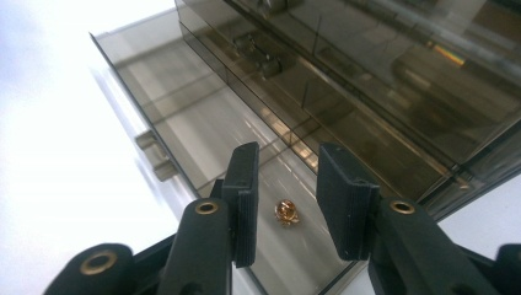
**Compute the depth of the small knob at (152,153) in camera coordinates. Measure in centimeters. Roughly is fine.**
15cm

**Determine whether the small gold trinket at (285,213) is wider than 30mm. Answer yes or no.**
No

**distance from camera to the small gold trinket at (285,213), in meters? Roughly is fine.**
0.14m

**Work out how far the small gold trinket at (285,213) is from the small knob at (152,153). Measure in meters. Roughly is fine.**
0.08m

